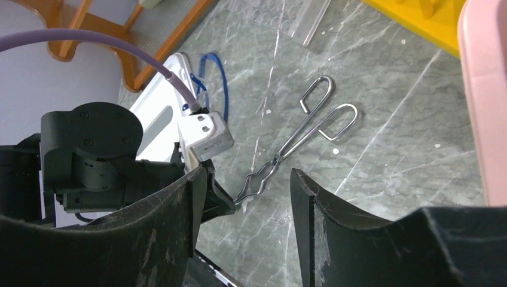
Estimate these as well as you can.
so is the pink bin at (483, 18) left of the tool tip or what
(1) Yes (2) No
2
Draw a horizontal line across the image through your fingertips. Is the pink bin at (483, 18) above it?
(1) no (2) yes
2
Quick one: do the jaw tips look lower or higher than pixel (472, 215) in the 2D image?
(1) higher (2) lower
1
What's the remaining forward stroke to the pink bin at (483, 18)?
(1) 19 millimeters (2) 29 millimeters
2
